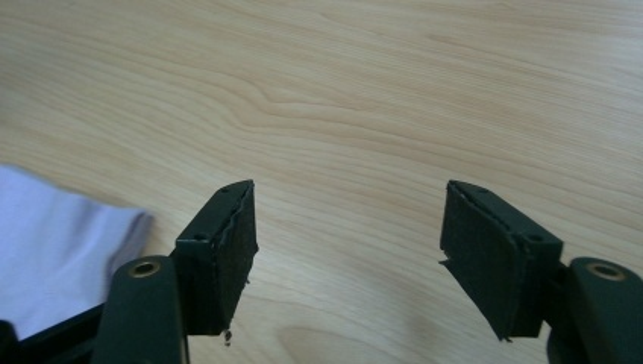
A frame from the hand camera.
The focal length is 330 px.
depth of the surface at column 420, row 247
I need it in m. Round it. approximately 0.14 m
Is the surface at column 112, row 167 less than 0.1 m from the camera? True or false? false
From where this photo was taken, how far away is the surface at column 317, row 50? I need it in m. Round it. approximately 0.24 m
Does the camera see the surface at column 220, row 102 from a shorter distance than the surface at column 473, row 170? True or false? false
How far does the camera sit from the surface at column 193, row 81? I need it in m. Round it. approximately 0.23 m
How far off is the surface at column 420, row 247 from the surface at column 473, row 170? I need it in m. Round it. approximately 0.05 m
